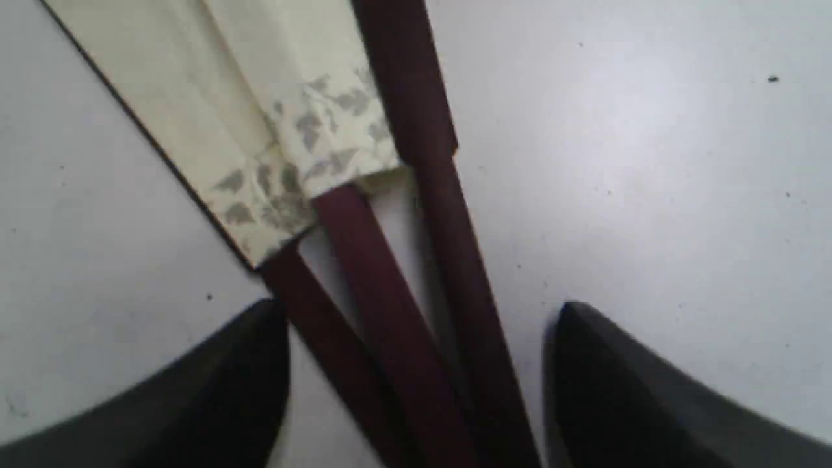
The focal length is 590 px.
Move the jaws to point at the leaf at (x=229, y=184): how far each way, in centimeters? Leave out the unit. Count right and down as positive.
[-4.8, -2.3]
Distance from the jaw tips to the leaf at (x=229, y=184) along the approach axis, in centimeters? Leave out the unit.
3.6
